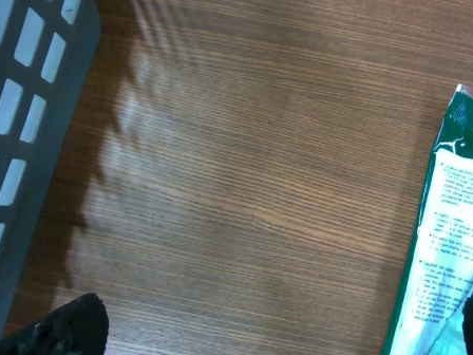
Along the gripper's pointing direction, the grey plastic basket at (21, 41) lies ahead of the fingertips by 10.9 centimetres.
The lateral correction needed for the grey plastic basket is to the left.
The gripper, to aim squarely at the grey plastic basket, must move in the image up.
